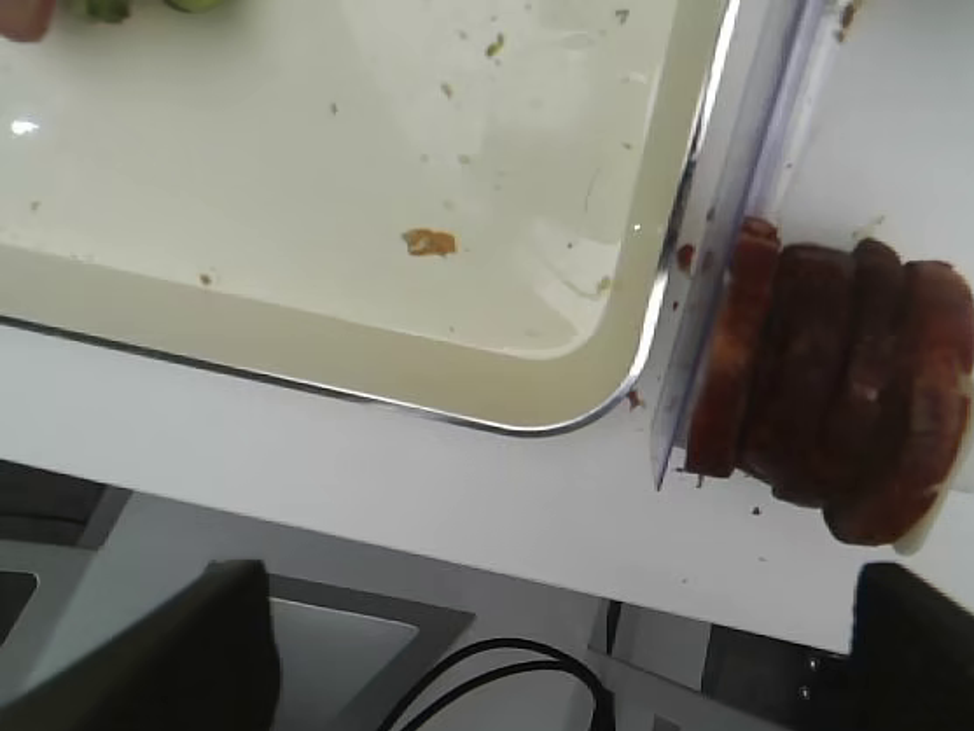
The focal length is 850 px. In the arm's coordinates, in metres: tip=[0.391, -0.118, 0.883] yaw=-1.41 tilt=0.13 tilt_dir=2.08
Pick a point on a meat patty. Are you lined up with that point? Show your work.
Meat patty: pixel (721, 406)
Spot straight below the gripper: (608, 370)
Offset right in the image ≈ 0.023 m
Offset up in the image ≈ 0.011 m (as if seen from straight overhead; perspective puts the point's pixel below the landing spot)
Image right, in the arm's axes = (cos(yaw), sin(yaw)) = (cos(-1.41), sin(-1.41)) = (0.160, -0.987)
Image up, in the arm's axes = (-sin(yaw), cos(yaw)) = (0.987, 0.160)
Move = offset right * image right + offset up * image up = 0.023 * (0.160, -0.987) + 0.011 * (0.987, 0.160) = (0.015, -0.021) m
Goal = tip + move = (0.391, -0.118) + (0.015, -0.021) = (0.406, -0.139) m
Length of the move = sqrt(0.015^2 + (-0.021)^2) = 0.026 m
Lined up (within 0.02 m)? 0.026 >= 0.02, so no
